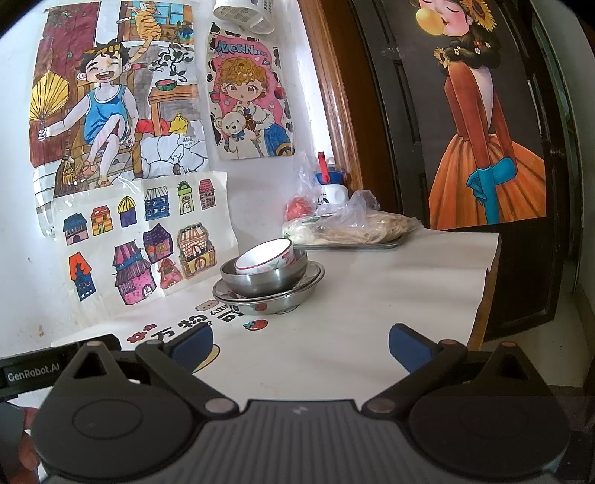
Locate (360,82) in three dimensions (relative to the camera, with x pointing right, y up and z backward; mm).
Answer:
(194, 564, -741)

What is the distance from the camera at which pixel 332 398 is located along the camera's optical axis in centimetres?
19.6

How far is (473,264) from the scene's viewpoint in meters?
0.373

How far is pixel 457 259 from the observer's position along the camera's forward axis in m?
0.407

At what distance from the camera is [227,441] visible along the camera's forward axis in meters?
0.044

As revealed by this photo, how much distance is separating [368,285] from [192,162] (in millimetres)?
426

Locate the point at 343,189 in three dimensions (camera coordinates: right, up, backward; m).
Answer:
(0.114, 0.184, -0.717)

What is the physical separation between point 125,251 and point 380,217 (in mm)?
513

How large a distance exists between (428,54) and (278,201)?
0.807 metres

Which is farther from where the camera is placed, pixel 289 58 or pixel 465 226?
pixel 465 226

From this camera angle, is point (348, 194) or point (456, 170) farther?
point (456, 170)

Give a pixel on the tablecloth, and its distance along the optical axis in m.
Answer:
[372,298], 0.349 m

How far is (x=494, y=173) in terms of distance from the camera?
0.825m

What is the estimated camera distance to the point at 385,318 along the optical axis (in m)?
0.294

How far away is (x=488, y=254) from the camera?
0.398 metres

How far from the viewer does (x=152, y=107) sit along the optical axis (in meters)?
0.439

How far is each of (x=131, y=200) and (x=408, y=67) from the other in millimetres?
971

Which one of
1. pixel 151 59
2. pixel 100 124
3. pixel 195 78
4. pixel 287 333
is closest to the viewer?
pixel 287 333
